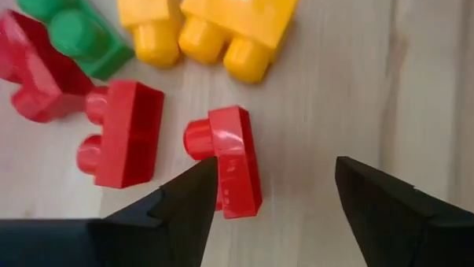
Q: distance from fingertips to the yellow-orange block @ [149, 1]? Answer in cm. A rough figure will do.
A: 13 centimetres.
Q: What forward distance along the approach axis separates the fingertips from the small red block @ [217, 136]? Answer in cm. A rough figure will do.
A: 4 centimetres.
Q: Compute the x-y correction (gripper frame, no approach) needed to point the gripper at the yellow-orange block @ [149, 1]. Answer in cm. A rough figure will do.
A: Left by 7 centimetres and up by 7 centimetres.
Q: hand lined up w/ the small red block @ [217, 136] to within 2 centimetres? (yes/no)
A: No.
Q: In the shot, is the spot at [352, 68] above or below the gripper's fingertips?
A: Above.
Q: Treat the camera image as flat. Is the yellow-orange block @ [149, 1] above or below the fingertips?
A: Above.
